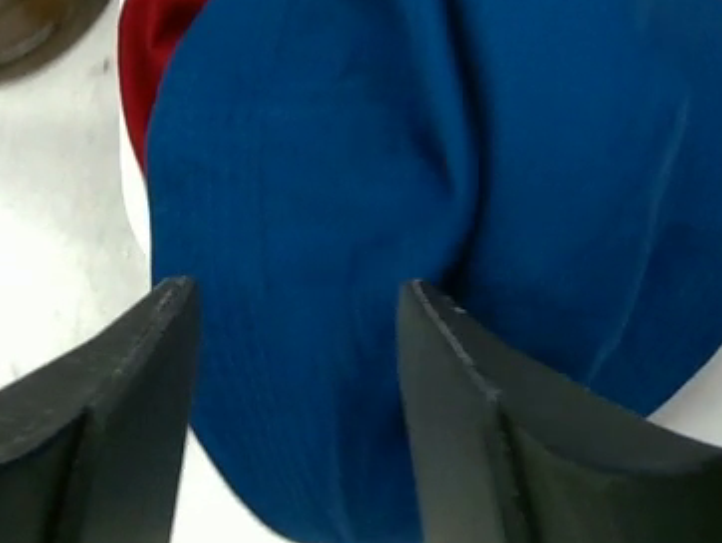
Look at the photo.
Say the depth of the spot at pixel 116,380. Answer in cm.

9 centimetres.

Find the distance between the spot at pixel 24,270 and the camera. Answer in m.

0.40 metres, roughly.

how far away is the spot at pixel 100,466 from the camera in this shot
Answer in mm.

About 81 millimetres from the camera.

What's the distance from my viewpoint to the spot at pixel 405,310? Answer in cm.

Roughly 15 centimetres.

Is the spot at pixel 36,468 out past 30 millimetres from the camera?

yep

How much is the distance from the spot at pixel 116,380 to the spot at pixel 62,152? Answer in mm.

352 millimetres or so.

